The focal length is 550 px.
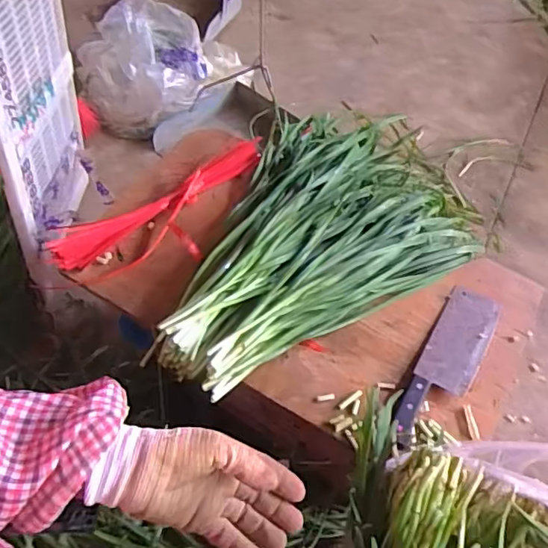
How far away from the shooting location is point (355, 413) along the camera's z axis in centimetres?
68.7

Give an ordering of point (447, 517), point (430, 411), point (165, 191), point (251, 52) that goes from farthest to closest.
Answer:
1. point (251, 52)
2. point (165, 191)
3. point (430, 411)
4. point (447, 517)

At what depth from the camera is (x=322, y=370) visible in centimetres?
71.5

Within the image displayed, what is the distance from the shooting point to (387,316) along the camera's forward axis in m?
0.773

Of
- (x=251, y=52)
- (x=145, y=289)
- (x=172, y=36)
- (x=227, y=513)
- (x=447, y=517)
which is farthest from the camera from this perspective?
(x=251, y=52)

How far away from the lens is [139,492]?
411mm

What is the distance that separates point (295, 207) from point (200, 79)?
2.608 ft

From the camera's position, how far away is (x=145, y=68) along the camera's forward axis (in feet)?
4.355

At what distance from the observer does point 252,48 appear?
1.654m

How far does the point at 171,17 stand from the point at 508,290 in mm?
1129

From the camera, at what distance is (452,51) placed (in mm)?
1754

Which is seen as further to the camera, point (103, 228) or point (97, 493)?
point (103, 228)

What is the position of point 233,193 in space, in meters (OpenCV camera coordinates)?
(-0.066, -0.130, 0.895)

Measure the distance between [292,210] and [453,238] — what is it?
265 mm

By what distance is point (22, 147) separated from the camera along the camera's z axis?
0.866 meters

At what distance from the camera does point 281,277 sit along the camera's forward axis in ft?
2.359

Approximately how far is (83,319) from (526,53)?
5.231 feet

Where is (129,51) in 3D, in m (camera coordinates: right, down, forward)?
(-0.360, -0.555, 1.376)

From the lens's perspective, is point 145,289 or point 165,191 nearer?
point 145,289

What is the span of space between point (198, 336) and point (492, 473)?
358 millimetres

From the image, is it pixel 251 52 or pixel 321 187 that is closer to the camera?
pixel 321 187

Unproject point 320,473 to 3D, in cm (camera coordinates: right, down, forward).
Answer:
(6.9, 29.4, 81.5)

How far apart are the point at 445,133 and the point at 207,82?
661 mm
